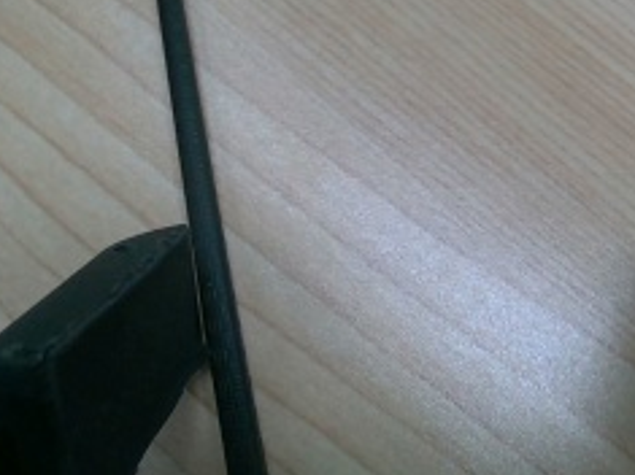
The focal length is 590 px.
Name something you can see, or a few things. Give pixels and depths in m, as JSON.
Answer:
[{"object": "rod", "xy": [195, 198], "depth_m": 0.111}]

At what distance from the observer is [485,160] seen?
10.9 cm

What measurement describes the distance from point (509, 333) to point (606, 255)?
2.4 centimetres

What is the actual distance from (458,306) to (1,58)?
0.330 ft

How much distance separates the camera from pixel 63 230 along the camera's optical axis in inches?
4.40

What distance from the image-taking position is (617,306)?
3.89 inches

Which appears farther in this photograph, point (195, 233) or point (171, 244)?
point (195, 233)

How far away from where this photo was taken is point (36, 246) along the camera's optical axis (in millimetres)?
111

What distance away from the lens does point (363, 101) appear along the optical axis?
0.115m

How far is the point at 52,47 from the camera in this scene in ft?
0.405

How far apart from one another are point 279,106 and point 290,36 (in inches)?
0.64

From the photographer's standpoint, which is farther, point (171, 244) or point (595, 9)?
point (595, 9)

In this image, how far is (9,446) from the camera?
0.062 m

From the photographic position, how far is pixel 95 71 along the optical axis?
0.397 feet

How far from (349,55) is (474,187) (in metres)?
0.037

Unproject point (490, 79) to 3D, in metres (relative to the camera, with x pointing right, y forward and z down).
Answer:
(0.035, 0.114, -0.032)

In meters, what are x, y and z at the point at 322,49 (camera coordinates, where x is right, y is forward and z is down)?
(0.001, 0.119, -0.038)
